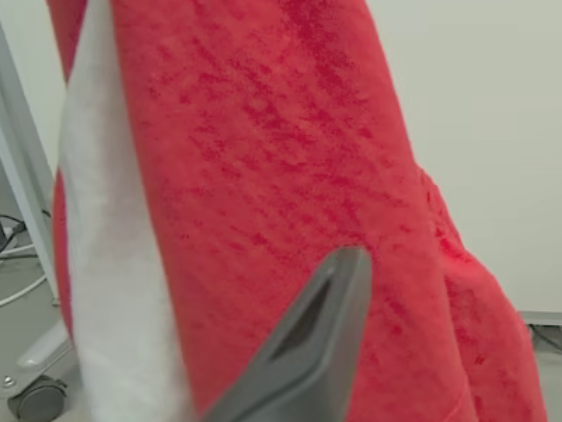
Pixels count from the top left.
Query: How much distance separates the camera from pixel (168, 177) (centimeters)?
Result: approximately 14.8 cm
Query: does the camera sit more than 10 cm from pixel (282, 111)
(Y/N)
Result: Y
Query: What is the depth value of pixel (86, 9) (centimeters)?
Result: approximately 16.5 cm
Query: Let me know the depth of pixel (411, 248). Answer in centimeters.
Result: approximately 14.5 cm
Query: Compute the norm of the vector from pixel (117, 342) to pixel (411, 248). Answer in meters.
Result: approximately 0.068 m
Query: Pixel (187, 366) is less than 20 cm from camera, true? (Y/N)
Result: Y
